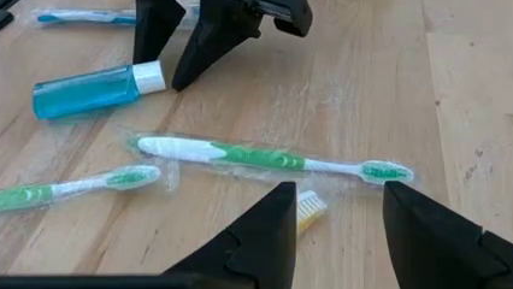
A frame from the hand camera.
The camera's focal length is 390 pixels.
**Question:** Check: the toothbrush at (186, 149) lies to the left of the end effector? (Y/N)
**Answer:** Y

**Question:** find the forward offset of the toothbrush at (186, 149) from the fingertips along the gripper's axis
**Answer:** About 132 mm.

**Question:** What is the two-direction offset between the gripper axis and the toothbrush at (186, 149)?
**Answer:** 85 mm left, then 44 mm down.

